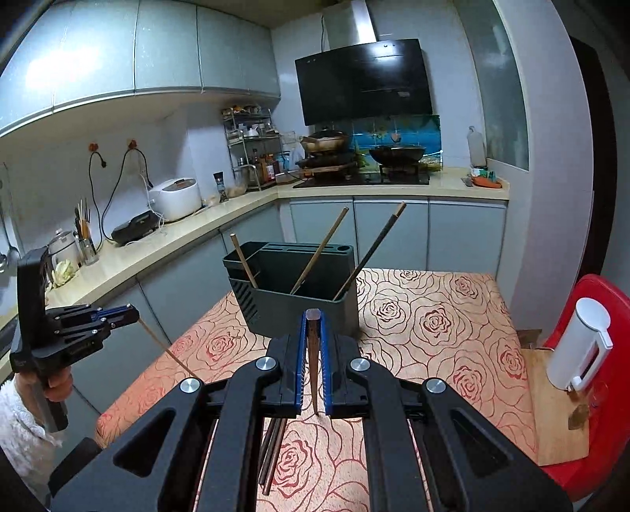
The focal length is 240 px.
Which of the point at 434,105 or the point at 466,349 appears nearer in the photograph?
the point at 466,349

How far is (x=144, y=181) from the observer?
1156 mm

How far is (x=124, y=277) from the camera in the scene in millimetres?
600

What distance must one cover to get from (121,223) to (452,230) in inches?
68.99

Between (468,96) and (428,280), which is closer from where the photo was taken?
(428,280)

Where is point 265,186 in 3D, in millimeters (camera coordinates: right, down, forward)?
(-303, -466, 1503)

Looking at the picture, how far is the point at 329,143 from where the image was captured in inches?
49.03

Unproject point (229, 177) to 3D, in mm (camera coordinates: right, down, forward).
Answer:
(-548, -534, 1467)

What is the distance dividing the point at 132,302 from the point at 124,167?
0.93 metres

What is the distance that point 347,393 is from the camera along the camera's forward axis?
0.07 m

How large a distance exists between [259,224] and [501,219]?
118.9 cm

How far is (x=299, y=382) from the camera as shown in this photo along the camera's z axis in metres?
0.07

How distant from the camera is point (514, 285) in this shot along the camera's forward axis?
0.71 metres

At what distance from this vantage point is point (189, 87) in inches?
34.85

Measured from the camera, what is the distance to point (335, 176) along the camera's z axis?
4.431ft

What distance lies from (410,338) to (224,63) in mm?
1615

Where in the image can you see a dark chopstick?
[314, 358]

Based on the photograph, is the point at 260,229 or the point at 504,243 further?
the point at 260,229
